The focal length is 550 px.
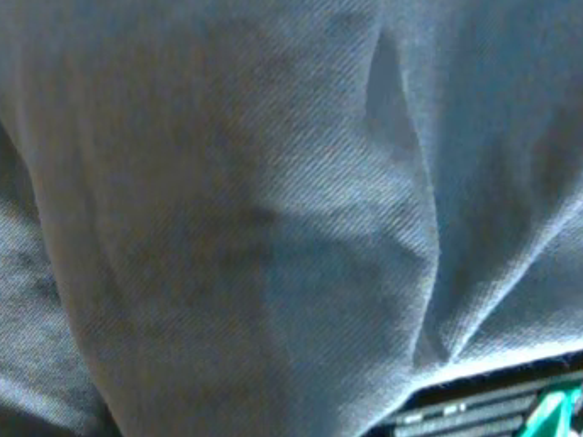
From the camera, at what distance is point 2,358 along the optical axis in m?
0.125

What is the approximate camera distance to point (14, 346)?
0.412 feet

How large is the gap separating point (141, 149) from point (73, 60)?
0.022 m

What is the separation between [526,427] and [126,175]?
0.305 metres

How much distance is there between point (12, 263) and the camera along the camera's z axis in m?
0.127

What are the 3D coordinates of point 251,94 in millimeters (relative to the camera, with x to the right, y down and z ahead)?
(-8, -25, 110)

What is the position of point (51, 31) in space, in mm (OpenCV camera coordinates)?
(-47, -37, 102)

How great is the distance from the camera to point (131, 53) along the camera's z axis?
0.105m

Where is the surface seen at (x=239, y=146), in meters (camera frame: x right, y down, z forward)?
(-0.010, -0.014, 0.109)

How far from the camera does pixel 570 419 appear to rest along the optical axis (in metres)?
0.350

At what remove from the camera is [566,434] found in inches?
12.66

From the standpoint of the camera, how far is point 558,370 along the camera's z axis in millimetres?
313

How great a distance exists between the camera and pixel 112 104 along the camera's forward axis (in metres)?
0.105

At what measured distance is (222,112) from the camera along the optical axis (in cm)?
10.9
